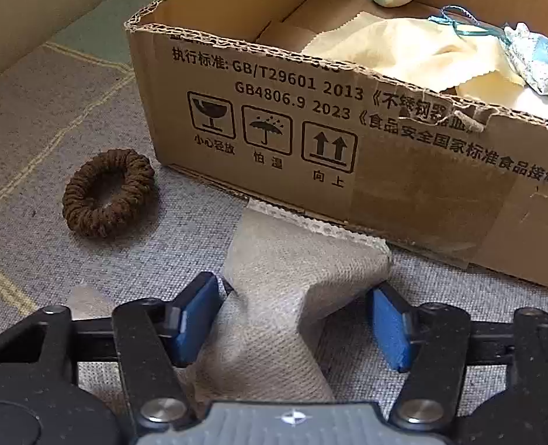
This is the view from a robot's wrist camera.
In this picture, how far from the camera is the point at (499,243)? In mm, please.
153 millimeters
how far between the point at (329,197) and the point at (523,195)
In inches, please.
3 inches
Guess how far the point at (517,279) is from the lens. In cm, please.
17 centimeters
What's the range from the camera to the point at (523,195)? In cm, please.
13 centimeters
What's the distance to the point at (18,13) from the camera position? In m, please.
0.27 meters
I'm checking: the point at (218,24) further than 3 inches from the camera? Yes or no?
yes
